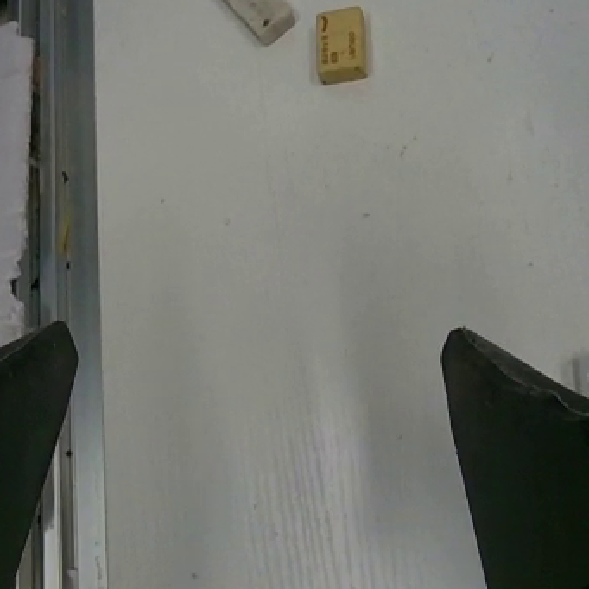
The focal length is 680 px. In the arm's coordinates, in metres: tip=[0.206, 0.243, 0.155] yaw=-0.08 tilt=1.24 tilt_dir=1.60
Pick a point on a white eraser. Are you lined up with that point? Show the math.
White eraser: at (259, 7)
Where the gripper would land, going straight down: (363, 417)
Gap right in the picture: about -0.044 m
Gap up in the picture: about 0.197 m
Picture right, in the arm's axes = (cos(yaw), sin(yaw)) = (cos(-0.08), sin(-0.08)) = (0.997, -0.080)
Picture up, in the arm's axes = (-sin(yaw), cos(yaw)) = (0.080, 0.997)
Move = gap right * picture right + gap up * picture up = -0.044 * (0.997, -0.080) + 0.197 * (0.080, 0.997) = (-0.028, 0.200) m
New position = tip + move = (0.206, 0.243) + (-0.028, 0.200) = (0.178, 0.443) m
Length of the move = sqrt((-0.028)^2 + 0.200^2) = 0.202 m
Lined up (within 0.02 m)? 0.202 >= 0.02, so no
